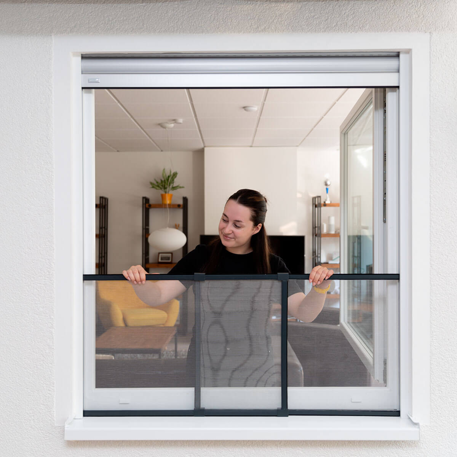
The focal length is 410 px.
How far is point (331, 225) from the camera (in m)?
5.055
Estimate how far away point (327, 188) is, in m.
5.168
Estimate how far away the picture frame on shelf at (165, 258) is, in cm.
522.3
